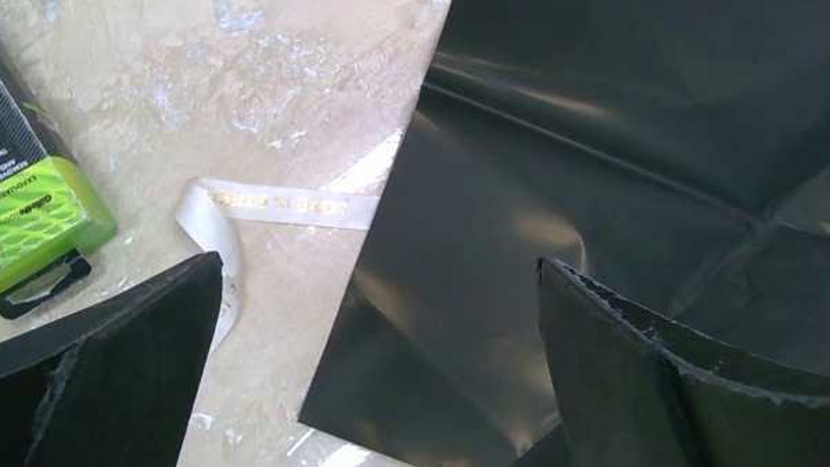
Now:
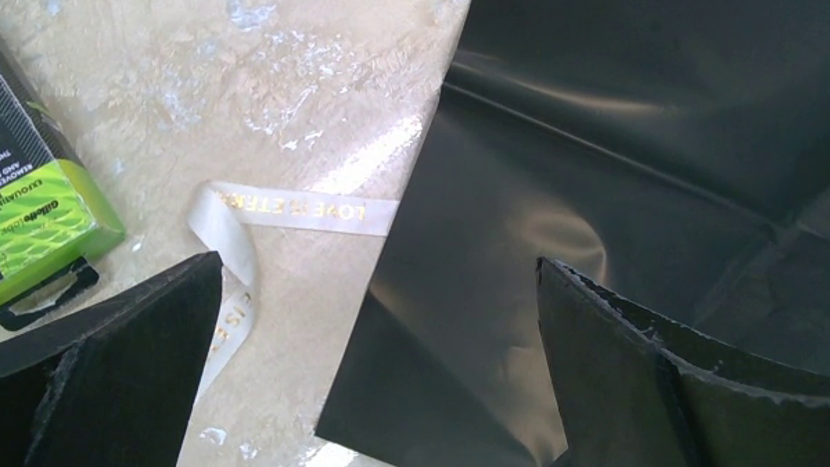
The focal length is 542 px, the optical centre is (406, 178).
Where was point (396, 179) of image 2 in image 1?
[377, 175]
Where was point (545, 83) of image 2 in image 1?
[523, 82]
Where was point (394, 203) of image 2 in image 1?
[375, 198]
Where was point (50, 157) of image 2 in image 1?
[44, 154]
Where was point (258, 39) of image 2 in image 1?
[245, 43]
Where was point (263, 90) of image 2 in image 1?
[250, 91]
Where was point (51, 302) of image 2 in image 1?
[46, 292]
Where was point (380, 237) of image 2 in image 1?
[361, 231]
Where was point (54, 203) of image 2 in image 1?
[48, 197]
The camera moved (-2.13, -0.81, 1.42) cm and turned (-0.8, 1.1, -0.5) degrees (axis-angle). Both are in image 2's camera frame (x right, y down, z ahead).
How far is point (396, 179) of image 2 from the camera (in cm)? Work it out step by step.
Same point in image 1: (377, 175)
Lens distortion: small
Corrected for the turn = (377, 175) rotated by (0.8, -1.1, 0.5) degrees = (367, 167)
Disparity in x = 367 - 396 = -29 px
Pixels from centre = 367 - 406 = -39 px
Depth = (focal length · move right - pixels from centre · move ahead) / disparity = (542 · (-2.13) - (-39) · 1.42) / (-29) = (-1154.46 - (-55.38)) / (-29) = -1099.08 / (-29) = 37.9 cm
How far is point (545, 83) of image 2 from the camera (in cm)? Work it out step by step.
Same point in image 1: (523, 82)
Lens distortion: small
Corrected for the turn = (523, 82) rotated by (0.8, -1.1, 0.5) degrees = (513, 76)
Disparity in x = 513 - 545 = -32 px
Pixels from centre = 513 - 406 = 107 px
Depth = (focal length · move right - pixels from centre · move ahead) / disparity = (542 · (-2.13) - 107 · 1.42) / (-32) = (-1154.46 - 151.94) / (-32) = -1306.4 / (-32) = 40.8 cm
